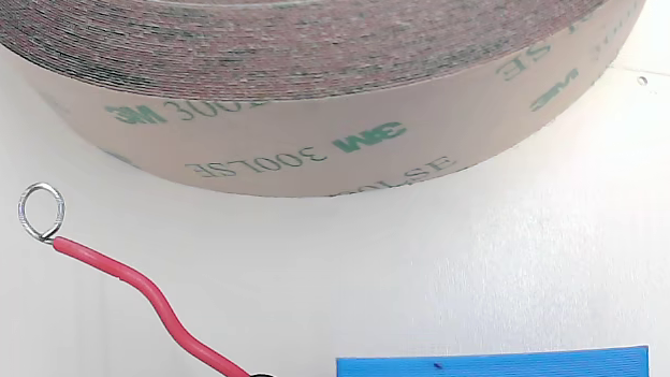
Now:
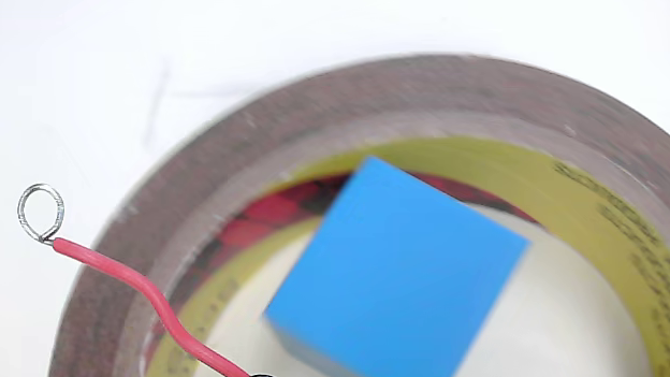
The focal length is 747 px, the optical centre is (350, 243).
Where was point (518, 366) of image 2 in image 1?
out of view
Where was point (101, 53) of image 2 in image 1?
out of view
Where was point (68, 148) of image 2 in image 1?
out of view
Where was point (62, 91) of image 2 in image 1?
out of view
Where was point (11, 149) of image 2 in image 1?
out of view
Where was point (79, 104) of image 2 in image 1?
out of view
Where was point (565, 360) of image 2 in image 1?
out of view
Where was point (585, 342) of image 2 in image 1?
out of view
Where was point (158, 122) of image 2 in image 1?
out of view
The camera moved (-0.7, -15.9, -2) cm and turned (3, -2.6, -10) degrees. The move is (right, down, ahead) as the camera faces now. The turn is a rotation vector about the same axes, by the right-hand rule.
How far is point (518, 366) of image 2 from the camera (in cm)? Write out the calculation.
Match in image 1: out of view, so can't triangulate
Depth by eye ≈ 20.7 cm
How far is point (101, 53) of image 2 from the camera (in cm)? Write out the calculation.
Match in image 1: out of view, so can't triangulate
Depth by eye ≈ 26.2 cm
